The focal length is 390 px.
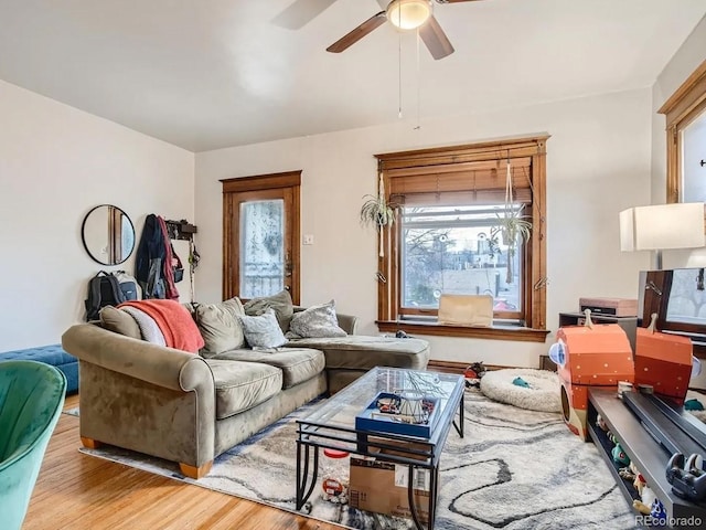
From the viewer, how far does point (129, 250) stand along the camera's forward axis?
4.49 metres

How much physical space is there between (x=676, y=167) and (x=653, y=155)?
1.66 feet

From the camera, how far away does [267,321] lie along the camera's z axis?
127 inches

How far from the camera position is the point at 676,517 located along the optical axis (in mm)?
1175

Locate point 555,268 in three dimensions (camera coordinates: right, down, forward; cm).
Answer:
(193, 4, 373)

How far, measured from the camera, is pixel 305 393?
2895 millimetres

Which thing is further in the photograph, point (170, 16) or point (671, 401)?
point (170, 16)

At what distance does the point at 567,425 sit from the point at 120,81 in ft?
14.4

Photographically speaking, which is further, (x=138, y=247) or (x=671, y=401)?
(x=138, y=247)

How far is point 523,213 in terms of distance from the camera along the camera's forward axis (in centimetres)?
390

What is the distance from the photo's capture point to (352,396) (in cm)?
204

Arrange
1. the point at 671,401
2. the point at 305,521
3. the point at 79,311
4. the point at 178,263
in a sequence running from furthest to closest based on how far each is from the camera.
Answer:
the point at 178,263, the point at 79,311, the point at 671,401, the point at 305,521

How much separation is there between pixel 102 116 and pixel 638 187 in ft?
17.4

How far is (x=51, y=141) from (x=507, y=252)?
454cm

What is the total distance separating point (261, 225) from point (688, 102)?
428cm

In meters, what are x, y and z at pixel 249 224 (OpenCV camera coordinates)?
(-1.37, -0.53, 5.18)

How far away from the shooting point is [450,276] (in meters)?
4.18

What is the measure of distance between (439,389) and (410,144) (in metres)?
2.94

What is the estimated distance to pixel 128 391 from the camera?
2.08 meters

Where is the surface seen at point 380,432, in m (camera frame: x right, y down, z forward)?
(0.11, 0.66, 1.54)

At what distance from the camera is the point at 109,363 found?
204 cm

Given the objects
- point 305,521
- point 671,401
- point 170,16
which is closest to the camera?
point 305,521

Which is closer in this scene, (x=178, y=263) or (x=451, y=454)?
(x=451, y=454)
